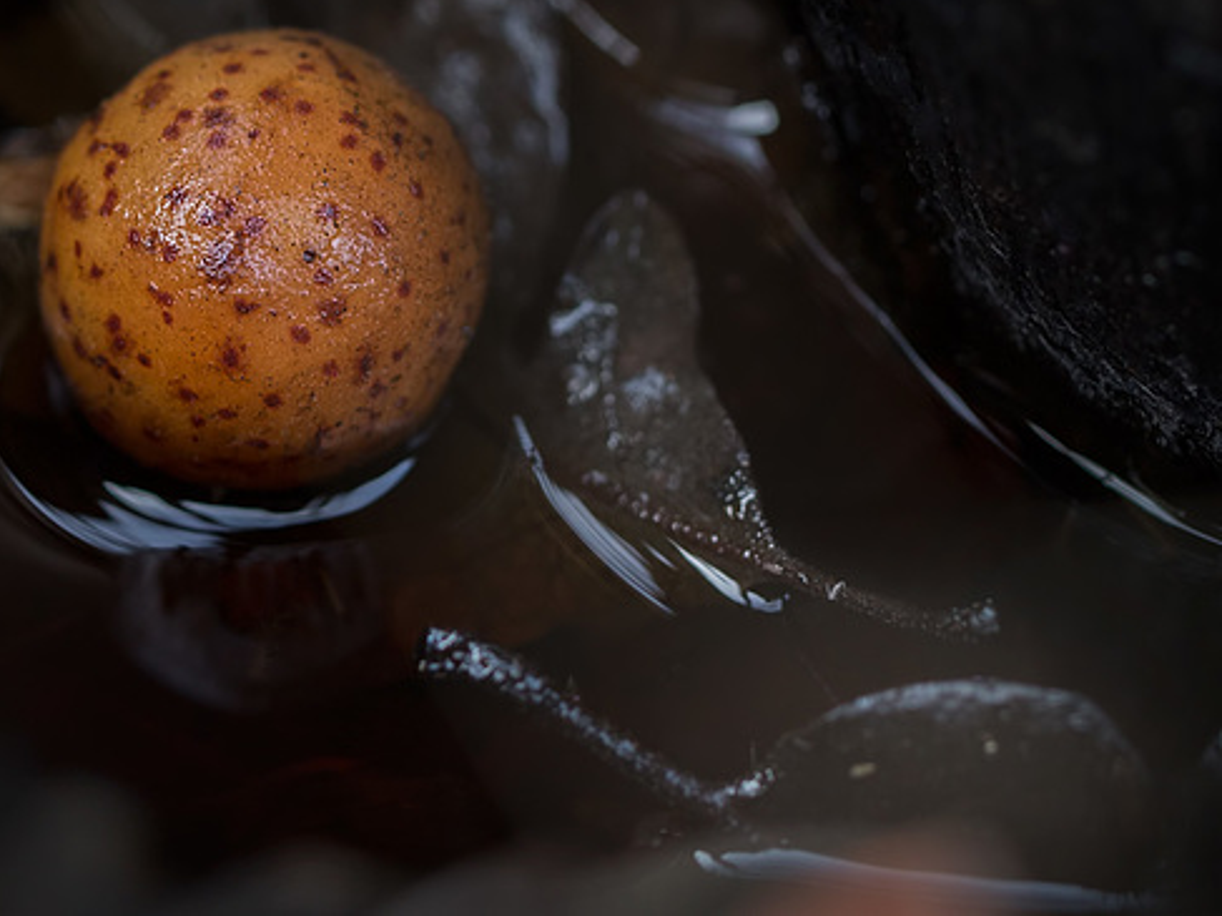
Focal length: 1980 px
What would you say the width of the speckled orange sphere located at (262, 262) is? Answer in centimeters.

1.2 centimeters

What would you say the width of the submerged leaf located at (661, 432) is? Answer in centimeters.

0.6 centimeters

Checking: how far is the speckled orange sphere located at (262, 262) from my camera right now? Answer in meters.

0.052 meters

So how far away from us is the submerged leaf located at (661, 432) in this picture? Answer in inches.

2.3 inches

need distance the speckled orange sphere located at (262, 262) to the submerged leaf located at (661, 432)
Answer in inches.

0.5 inches

